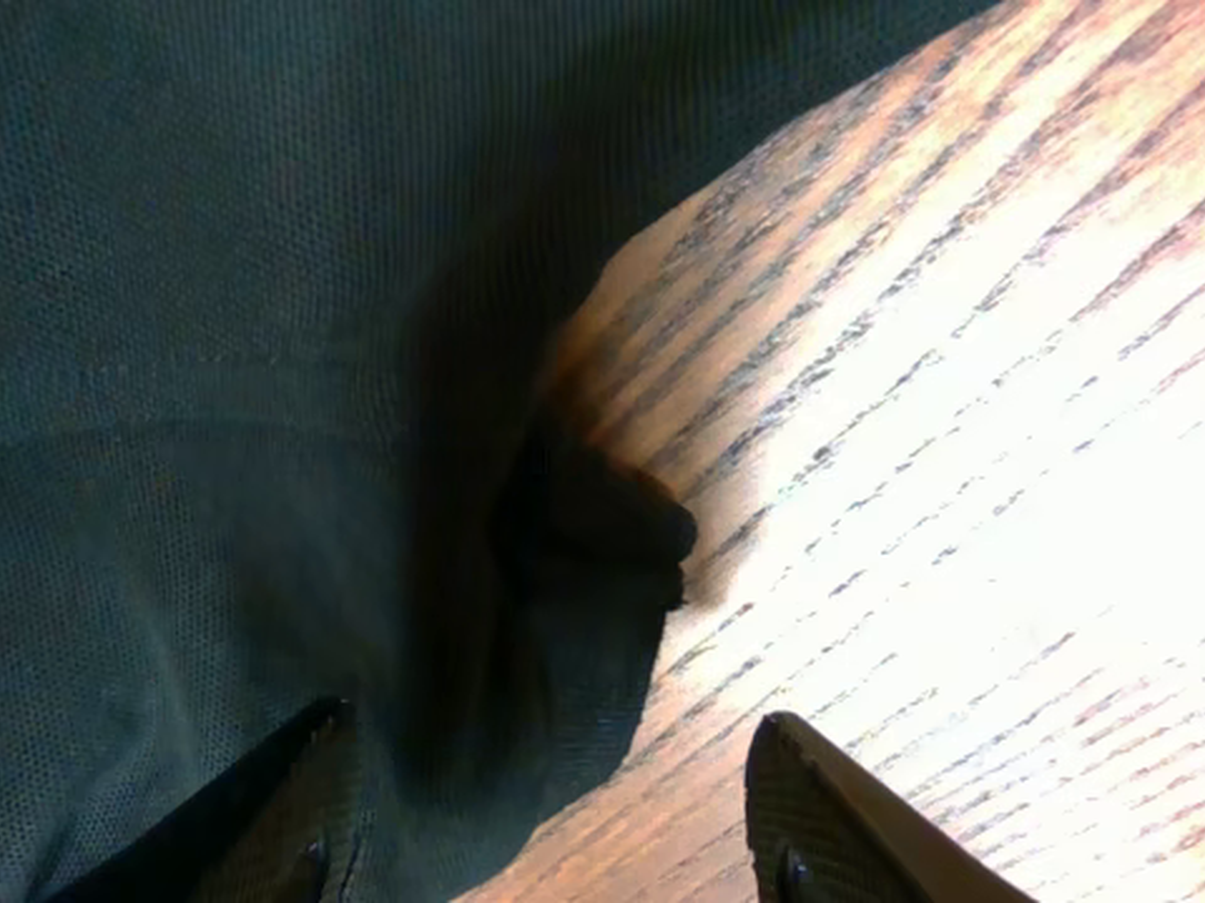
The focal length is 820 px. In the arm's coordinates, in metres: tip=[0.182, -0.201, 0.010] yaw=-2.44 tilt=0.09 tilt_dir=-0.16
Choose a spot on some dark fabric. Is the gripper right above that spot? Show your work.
Dark fabric: at (187, 247)
Spot straight below the gripper: (558, 673)
Error right in the picture ≈ -0.042 m
Error up in the picture ≈ 0.054 m
Picture right, in the arm's axes = (cos(yaw), sin(yaw)) = (cos(-2.44), sin(-2.44)) = (-0.764, -0.645)
Picture up, in the arm's axes = (-sin(yaw), cos(yaw)) = (0.645, -0.764)
Move = error right × picture right + error up × picture up = -0.042 × (-0.764, -0.645) + 0.054 × (0.645, -0.764) = (0.067, -0.014) m
New position = tip + move = (0.182, -0.201) + (0.067, -0.014) = (0.249, -0.215) m
Distance to move = √(0.067² + (-0.014)²) = 0.068 m
Lined up (within 0.02 m)? 0.068 ≥ 0.02, so no
